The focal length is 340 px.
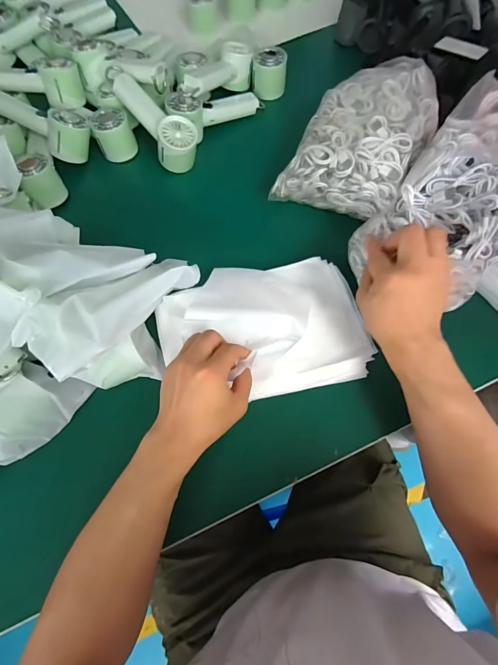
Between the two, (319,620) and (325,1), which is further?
(325,1)

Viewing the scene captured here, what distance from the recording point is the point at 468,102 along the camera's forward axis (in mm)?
423

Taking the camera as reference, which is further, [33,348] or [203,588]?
[203,588]

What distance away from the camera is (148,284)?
1.293 feet

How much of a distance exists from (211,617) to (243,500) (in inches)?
7.77

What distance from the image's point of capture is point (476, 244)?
1.415 feet

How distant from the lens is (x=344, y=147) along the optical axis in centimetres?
48.9

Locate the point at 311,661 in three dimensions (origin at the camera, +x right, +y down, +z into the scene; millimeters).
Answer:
(47, 250, 255)

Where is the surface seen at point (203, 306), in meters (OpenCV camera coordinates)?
(-0.057, -0.032, 0.418)

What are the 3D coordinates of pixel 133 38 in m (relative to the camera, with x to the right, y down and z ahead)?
(-0.249, -0.633, 0.726)

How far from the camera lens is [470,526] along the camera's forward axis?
33.3 centimetres

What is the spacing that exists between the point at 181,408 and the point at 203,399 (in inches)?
0.98

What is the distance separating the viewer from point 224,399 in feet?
1.126

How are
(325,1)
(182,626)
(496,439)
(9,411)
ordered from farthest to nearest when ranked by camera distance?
(325,1), (182,626), (9,411), (496,439)

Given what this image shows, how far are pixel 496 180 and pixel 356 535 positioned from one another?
0.519 metres

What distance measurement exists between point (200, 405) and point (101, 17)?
2.874 feet

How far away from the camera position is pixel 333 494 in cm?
53.7

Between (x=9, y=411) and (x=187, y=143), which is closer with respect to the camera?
(x=9, y=411)

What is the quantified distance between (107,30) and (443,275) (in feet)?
2.810

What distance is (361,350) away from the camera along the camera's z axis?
1.465 ft

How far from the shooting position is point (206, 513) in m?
0.404

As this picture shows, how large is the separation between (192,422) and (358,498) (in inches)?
13.36

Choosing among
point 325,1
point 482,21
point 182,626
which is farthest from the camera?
point 325,1
